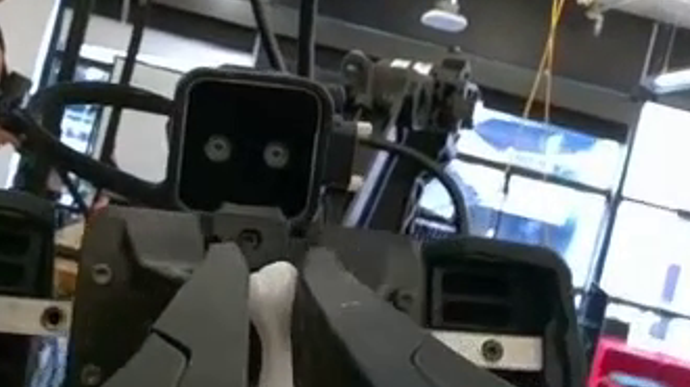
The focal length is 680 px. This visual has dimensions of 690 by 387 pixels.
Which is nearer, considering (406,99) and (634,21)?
(406,99)

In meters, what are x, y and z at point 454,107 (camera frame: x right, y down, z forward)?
(0.073, -0.059, 0.486)

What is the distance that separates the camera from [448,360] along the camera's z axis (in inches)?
2.90

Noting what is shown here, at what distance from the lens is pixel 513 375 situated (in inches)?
7.87

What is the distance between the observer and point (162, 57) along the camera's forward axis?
413.1cm

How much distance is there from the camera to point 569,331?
202 millimetres

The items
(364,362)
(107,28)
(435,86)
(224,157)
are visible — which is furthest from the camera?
(107,28)

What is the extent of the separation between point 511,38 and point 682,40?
979 millimetres

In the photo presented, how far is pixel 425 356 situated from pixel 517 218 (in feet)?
14.230

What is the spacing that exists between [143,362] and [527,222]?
4370 millimetres

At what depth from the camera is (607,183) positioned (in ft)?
14.222

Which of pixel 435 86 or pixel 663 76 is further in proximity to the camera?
pixel 663 76

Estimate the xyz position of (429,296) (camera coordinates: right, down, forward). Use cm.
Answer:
(2.3, 2.8, 19.8)

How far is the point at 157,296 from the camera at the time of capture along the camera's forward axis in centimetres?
15.6

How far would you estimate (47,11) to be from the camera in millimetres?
3615

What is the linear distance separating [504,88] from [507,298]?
13.760ft

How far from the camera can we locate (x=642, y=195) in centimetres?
435.4

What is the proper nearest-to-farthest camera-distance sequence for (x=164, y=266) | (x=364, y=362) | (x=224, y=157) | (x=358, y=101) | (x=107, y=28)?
(x=364, y=362) → (x=164, y=266) → (x=224, y=157) → (x=358, y=101) → (x=107, y=28)

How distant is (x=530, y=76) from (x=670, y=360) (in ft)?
5.940

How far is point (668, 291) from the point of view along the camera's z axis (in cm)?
435.6

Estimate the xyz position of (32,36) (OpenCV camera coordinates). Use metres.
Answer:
(-1.769, -0.892, 3.600)

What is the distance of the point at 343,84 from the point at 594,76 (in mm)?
4170
